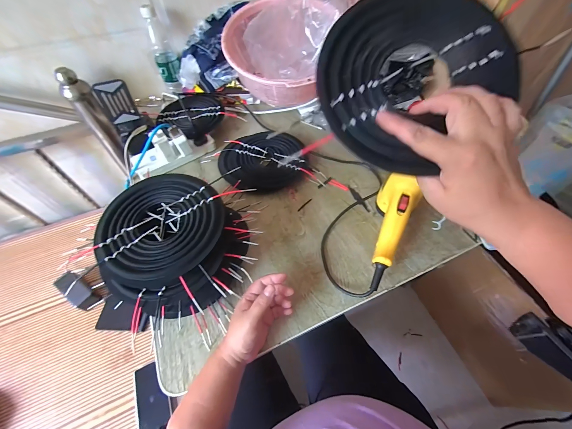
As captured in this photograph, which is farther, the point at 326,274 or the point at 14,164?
the point at 14,164

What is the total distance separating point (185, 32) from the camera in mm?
674

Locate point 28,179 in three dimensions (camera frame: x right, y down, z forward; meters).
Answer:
(-0.865, -0.119, 0.810)

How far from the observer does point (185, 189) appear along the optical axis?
38.3 cm

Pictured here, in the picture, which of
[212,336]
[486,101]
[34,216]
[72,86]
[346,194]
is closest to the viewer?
[486,101]

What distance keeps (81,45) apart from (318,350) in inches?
36.44

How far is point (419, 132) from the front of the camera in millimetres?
203

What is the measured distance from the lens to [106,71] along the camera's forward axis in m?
0.66

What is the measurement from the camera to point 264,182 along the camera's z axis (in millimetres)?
549

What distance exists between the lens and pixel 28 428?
1.901ft

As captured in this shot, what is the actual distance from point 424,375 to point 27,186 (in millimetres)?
1564

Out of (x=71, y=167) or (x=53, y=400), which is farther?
(x=71, y=167)

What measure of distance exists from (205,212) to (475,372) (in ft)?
3.76

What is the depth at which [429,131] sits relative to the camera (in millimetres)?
201

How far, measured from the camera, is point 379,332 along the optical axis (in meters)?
0.95

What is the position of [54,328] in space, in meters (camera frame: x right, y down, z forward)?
(-0.664, 0.328, 0.692)

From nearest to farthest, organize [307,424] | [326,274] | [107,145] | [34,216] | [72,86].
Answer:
[307,424] < [326,274] < [72,86] < [107,145] < [34,216]

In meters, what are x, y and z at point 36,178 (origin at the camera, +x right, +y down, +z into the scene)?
(-0.838, -0.120, 0.811)

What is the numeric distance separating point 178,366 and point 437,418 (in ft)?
3.17

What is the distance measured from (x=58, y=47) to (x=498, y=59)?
883mm

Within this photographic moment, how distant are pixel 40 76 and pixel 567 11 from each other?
1243mm

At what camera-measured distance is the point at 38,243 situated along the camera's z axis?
866mm
